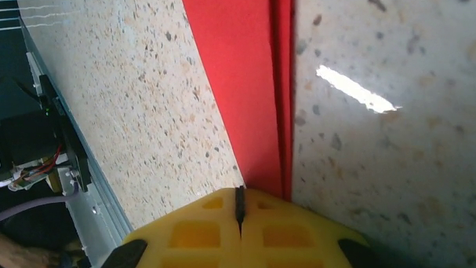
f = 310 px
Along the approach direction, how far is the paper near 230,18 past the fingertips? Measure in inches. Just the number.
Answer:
0.3
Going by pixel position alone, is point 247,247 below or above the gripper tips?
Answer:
Below
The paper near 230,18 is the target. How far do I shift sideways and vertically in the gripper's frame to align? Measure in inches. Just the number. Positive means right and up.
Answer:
[-0.1, 2.2]
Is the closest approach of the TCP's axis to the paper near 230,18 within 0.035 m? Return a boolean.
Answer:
False
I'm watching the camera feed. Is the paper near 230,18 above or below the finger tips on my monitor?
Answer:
Above
